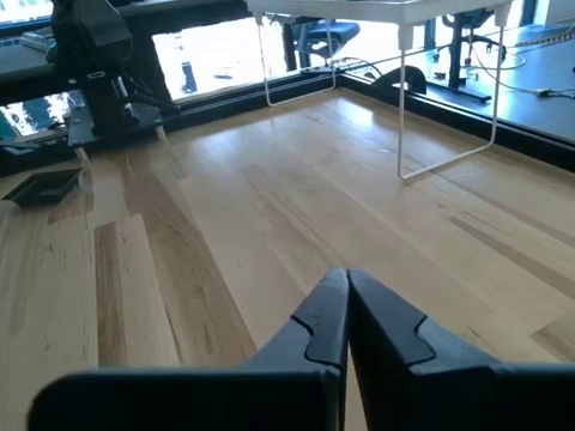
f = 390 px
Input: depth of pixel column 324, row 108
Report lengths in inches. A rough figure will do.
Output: About 23 in.
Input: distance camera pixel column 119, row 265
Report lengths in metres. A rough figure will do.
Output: Looks like 0.32 m.
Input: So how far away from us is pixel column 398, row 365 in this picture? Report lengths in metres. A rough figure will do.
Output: About 0.06 m.
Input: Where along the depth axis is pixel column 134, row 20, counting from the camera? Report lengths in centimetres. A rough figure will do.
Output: I'd estimate 91 cm.
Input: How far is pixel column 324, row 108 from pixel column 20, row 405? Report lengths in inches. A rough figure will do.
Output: Estimated: 19 in.
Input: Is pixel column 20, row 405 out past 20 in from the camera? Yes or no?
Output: no
